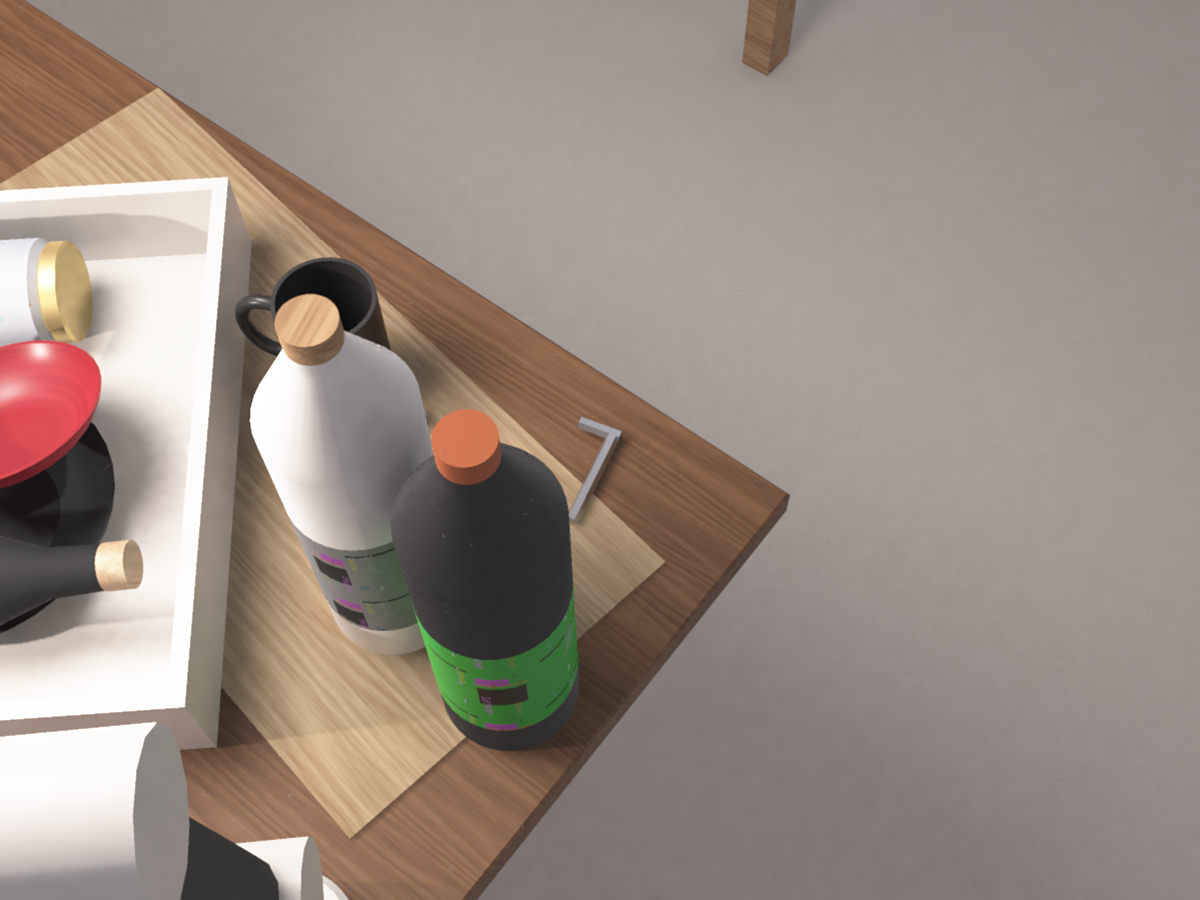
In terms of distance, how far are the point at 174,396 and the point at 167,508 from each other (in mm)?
91

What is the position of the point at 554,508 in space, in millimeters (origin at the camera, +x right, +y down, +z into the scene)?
(-22, 28, 668)

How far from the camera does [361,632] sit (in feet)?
2.841

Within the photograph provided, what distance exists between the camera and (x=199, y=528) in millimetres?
855

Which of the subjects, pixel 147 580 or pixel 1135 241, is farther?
pixel 1135 241

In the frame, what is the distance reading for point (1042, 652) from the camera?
178.8cm

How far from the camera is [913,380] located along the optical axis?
1998 mm

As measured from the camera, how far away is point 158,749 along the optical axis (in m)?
0.456

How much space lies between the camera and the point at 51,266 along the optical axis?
0.953 meters

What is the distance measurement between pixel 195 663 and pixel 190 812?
0.315ft

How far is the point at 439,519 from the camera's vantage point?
638 millimetres

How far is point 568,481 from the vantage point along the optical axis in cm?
95.4

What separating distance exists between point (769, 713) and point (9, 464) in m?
1.096

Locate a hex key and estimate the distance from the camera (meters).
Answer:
(596,467), 0.950 meters

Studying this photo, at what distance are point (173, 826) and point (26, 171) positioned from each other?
788 millimetres

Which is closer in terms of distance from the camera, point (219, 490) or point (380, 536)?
point (380, 536)

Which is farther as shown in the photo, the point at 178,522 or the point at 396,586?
the point at 178,522

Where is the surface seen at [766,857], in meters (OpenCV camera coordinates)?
(0.201, 0.491, 1.660)
